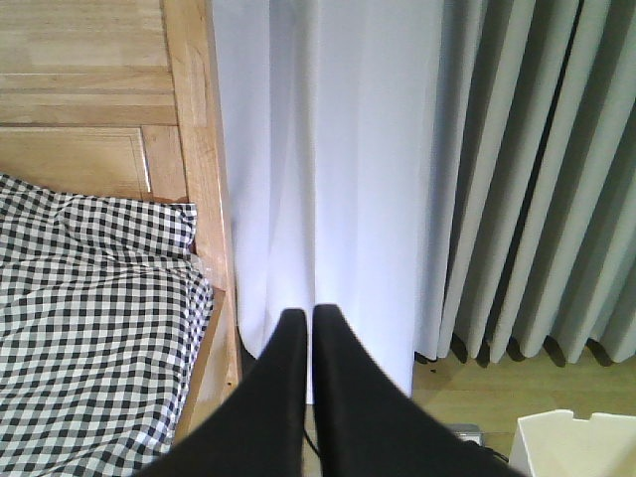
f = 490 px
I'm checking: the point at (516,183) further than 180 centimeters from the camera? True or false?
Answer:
False.
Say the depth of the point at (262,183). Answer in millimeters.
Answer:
1003 millimeters.
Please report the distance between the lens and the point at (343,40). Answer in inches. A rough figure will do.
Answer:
34 inches.
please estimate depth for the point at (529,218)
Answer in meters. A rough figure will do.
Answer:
1.11 meters.
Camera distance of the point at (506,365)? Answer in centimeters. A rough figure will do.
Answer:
137 centimeters.
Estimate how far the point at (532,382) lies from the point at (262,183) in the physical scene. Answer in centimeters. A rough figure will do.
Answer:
91 centimeters.
